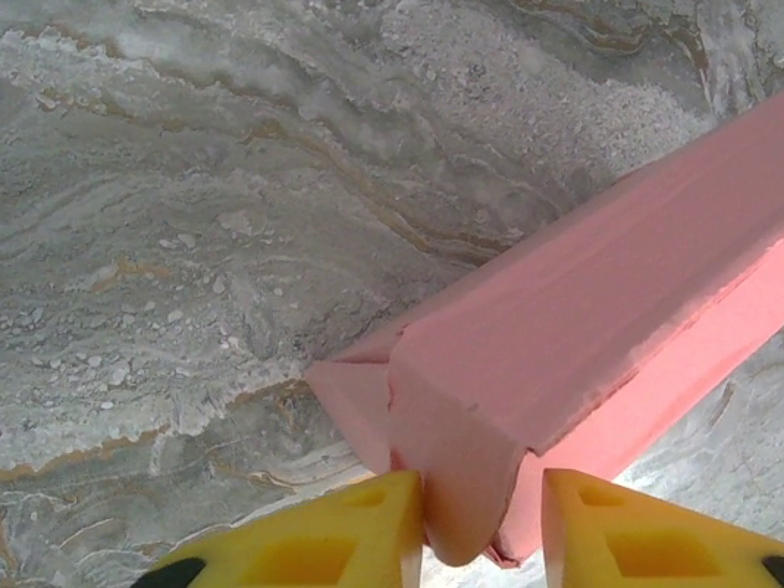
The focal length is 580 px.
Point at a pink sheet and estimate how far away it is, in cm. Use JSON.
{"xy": [574, 347], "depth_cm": 9.0}
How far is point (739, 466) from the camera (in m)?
0.27
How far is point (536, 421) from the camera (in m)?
0.08
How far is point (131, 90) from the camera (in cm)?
17.9
